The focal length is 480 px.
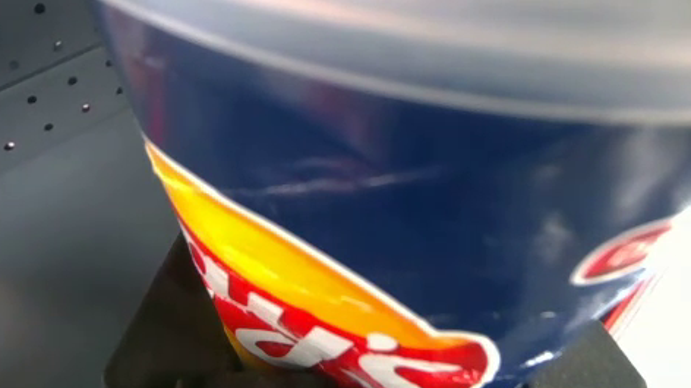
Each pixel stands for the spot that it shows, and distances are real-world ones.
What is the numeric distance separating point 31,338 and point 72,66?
0.457ft

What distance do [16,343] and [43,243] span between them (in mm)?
50

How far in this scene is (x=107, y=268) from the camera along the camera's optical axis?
0.767 feet

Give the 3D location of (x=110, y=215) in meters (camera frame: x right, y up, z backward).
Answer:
(-0.127, -0.012, -0.249)

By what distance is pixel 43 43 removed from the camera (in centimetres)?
22.3

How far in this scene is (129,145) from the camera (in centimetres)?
27.5

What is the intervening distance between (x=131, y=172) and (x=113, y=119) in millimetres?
42

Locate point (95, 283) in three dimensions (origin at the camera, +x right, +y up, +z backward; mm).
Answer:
(-123, -44, -228)

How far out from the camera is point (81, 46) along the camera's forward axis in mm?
240

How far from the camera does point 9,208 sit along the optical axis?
239 mm

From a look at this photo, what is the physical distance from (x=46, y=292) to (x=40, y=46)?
12.2 cm

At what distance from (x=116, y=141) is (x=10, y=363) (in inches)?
5.11

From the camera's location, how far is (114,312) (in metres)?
0.223

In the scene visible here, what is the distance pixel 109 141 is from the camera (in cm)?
27.3

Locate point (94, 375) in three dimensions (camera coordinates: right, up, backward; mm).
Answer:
(-111, -81, -206)

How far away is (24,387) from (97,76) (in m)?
0.162

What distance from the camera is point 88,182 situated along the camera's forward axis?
25.7 cm

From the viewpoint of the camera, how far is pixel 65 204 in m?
0.247
